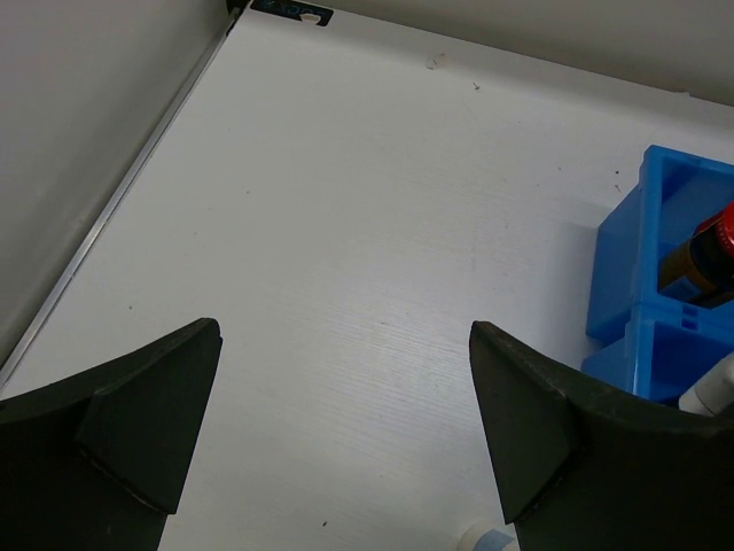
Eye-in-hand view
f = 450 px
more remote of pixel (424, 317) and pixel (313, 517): pixel (424, 317)
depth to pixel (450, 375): 41.1 cm
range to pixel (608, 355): 36.8 cm
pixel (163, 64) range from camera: 55.9 cm
